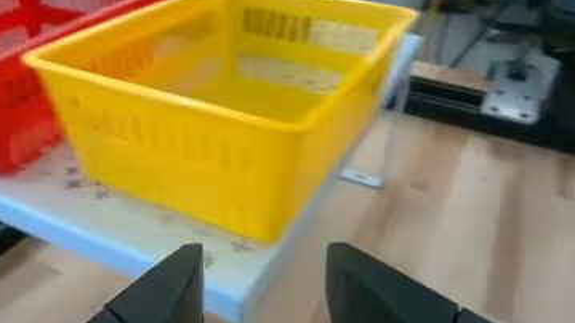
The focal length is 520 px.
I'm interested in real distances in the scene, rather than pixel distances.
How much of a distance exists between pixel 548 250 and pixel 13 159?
0.395m

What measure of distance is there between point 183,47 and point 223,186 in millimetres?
123

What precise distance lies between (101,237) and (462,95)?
54.1 cm

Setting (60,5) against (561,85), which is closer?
(60,5)

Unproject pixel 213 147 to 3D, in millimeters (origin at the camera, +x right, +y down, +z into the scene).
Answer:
(-24, -4, 164)

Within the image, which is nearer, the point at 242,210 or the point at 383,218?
the point at 242,210

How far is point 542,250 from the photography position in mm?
430

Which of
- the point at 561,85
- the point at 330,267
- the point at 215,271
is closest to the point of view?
the point at 330,267

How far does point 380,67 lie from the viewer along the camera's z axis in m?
0.238

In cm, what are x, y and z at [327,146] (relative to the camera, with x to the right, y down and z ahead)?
(1.4, -0.6, 19.8)

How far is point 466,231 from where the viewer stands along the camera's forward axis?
17.43 inches

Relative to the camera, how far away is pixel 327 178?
0.780 feet

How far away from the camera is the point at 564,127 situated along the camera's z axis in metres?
0.572

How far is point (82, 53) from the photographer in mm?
204

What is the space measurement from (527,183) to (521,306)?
0.173m

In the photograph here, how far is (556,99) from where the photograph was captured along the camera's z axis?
568 millimetres

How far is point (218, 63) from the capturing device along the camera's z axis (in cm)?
30.4

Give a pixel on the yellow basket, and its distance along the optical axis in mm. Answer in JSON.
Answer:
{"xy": [218, 88], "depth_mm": 300}
